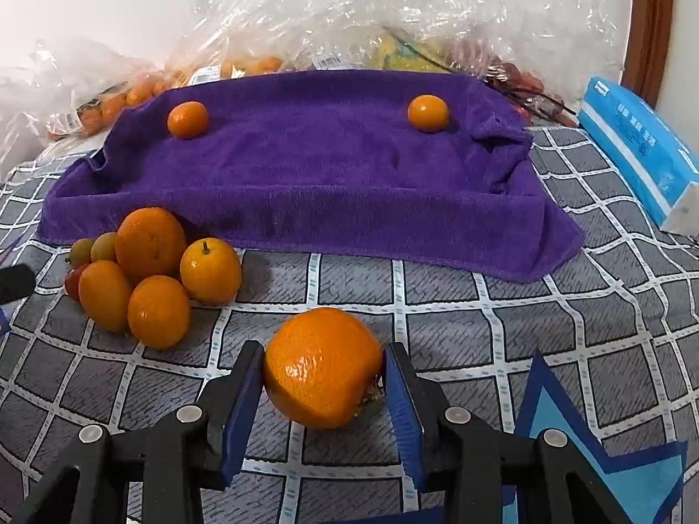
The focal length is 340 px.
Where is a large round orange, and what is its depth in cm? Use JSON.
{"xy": [321, 358], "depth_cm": 9.9}
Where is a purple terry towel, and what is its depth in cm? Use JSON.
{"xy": [318, 162], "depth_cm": 23.6}
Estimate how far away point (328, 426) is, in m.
0.10
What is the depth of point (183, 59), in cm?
37.0
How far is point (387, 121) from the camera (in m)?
0.27
